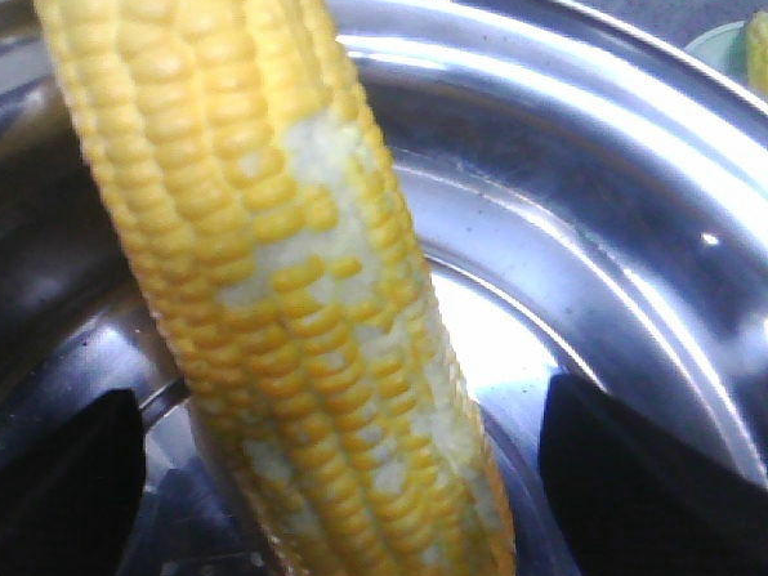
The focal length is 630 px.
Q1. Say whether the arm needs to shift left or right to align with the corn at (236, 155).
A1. left

